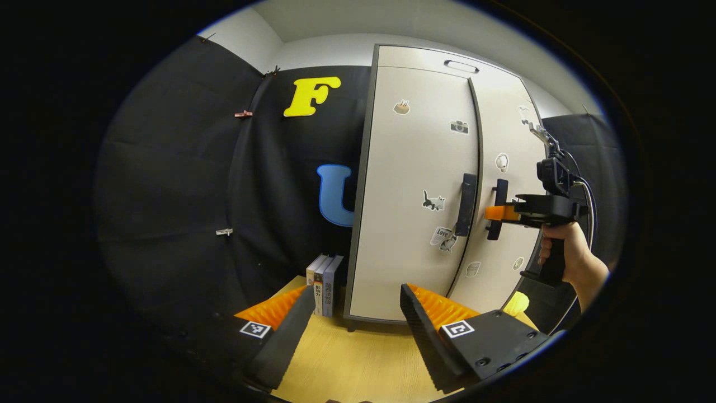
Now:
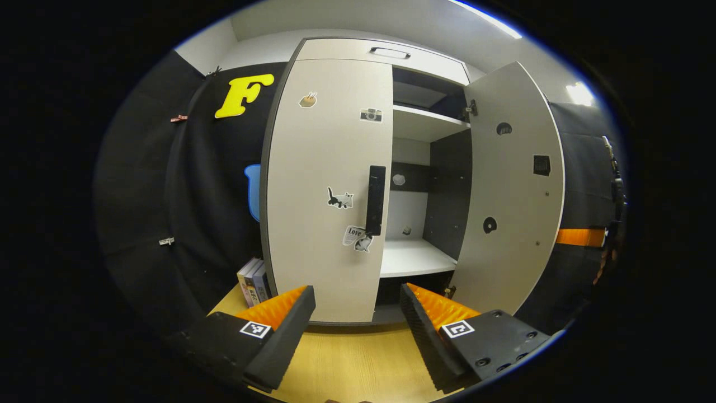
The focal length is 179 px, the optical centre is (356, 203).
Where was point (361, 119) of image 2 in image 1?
[451, 130]
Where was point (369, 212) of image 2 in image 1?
[460, 215]
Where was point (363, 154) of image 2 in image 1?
[455, 162]
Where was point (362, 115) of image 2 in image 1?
[452, 126]
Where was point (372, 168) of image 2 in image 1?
[466, 175]
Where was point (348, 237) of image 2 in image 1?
[436, 237]
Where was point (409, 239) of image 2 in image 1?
hidden
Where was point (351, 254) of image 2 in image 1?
[436, 254]
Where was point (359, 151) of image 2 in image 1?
[451, 160]
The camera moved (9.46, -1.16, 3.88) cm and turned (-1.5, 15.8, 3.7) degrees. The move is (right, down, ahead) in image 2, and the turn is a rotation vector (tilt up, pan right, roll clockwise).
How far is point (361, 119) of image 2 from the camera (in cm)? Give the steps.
In image 1: (451, 130)
Lens distortion: too large to triangulate
Depth ≈ 33.7 cm
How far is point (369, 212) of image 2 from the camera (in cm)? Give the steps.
In image 1: (460, 215)
Lens distortion: too large to triangulate
Depth ≈ 32.9 cm
